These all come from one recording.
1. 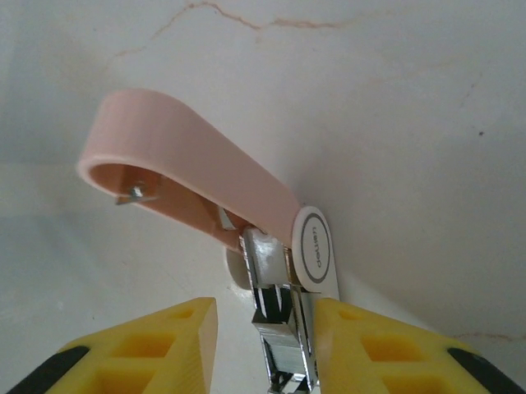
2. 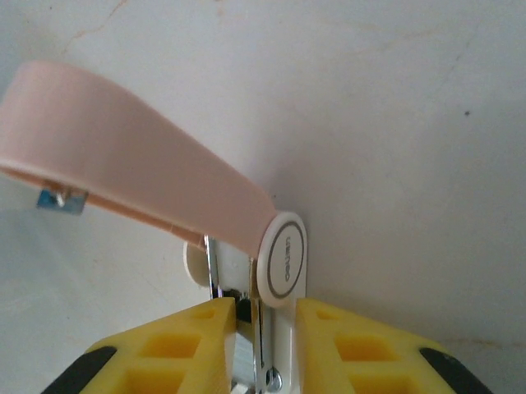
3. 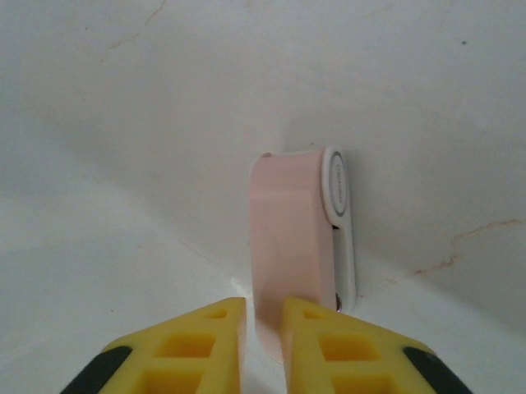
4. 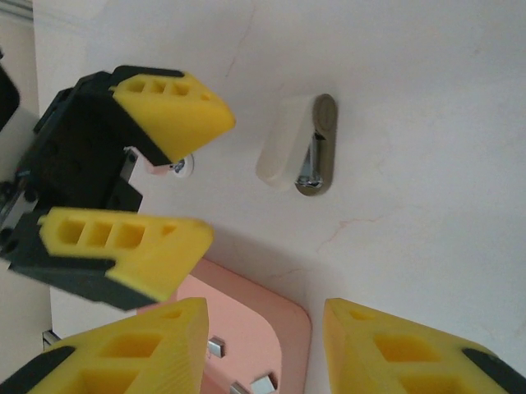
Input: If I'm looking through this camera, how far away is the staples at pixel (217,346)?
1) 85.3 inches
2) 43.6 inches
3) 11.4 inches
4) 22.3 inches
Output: 3) 11.4 inches
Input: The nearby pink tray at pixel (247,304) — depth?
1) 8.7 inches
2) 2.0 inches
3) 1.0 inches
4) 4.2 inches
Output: 1) 8.7 inches
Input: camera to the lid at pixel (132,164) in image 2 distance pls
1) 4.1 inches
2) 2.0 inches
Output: 2) 2.0 inches
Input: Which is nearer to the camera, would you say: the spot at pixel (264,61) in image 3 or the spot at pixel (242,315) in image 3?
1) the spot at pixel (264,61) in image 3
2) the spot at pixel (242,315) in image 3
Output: 2) the spot at pixel (242,315) in image 3
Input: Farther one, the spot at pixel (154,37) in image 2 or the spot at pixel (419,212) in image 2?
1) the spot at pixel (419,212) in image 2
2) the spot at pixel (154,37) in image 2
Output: 2) the spot at pixel (154,37) in image 2
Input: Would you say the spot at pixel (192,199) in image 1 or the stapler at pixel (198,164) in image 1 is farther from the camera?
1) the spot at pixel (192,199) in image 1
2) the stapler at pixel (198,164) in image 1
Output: 1) the spot at pixel (192,199) in image 1
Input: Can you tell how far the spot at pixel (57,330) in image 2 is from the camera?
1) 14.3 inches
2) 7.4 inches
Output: 2) 7.4 inches
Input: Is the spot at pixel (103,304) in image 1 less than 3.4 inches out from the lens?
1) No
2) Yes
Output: 1) No
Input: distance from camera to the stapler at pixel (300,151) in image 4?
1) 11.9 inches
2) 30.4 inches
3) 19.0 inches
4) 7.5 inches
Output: 4) 7.5 inches
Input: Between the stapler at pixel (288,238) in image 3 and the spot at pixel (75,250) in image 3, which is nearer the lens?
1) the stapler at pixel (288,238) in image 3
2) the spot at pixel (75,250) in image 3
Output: 1) the stapler at pixel (288,238) in image 3
